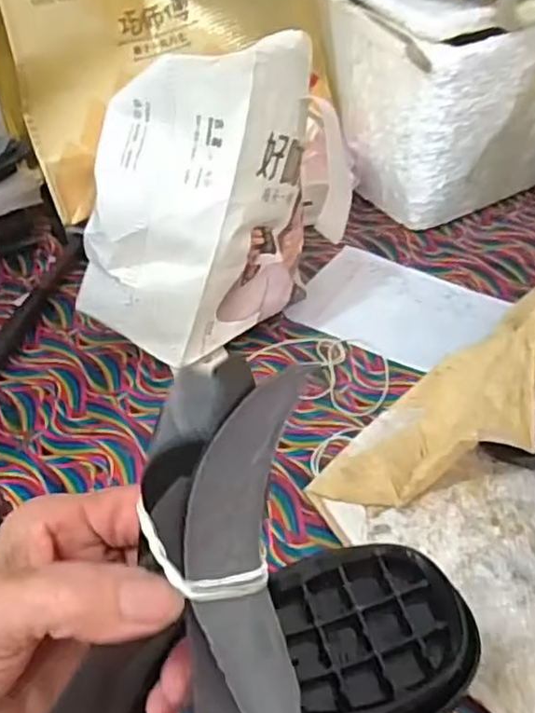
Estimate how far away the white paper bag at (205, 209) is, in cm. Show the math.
Edges: (176, 55), (176, 370)
Physical size: about 25.5 cm
Apparent size = 370 - 55 = 315 px
Focal length: about 670 px
Distance = focal length * physical size / apparent size = 670 * 25.5 / 315 = 54.2 cm
